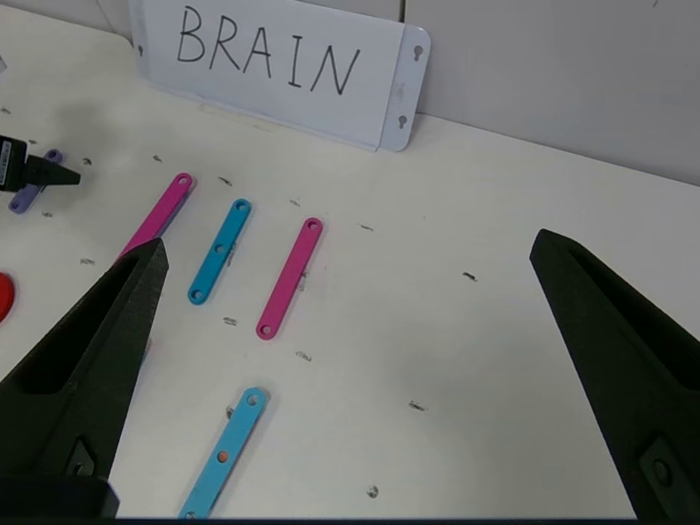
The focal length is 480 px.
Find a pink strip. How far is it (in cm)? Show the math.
Location: (288, 281)
Edges: (262, 338), (316, 218)
Apparent size = sqrt((316 - 262)**2 + (338 - 218)**2) = 132 px
True size ~ 12.9 cm
Depth = focal length * true size / apparent size = 480 * 12.9 / 132 = 46.9 cm
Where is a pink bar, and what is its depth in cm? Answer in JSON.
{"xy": [152, 228], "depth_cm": 48.3}
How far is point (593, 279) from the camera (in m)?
0.11
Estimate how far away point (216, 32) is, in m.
0.51
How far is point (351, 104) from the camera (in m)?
0.48
